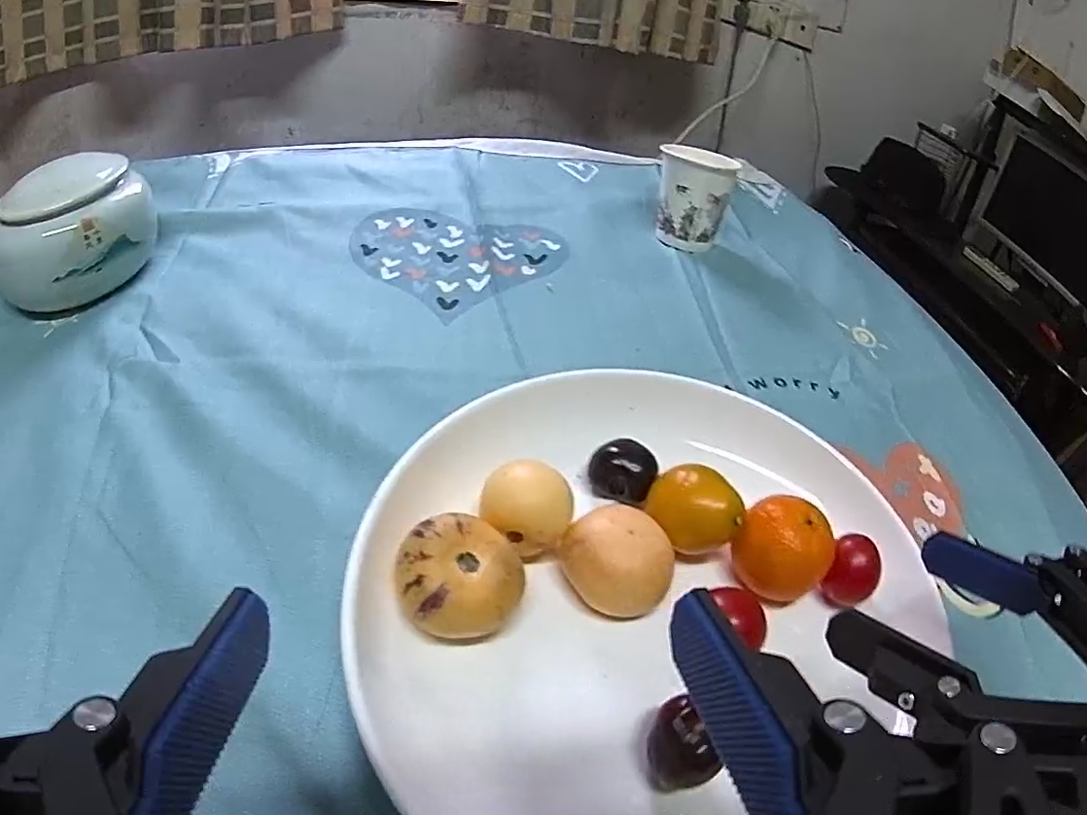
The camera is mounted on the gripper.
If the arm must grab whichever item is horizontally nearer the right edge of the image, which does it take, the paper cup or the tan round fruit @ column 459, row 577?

the paper cup

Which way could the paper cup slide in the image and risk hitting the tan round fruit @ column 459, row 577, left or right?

left

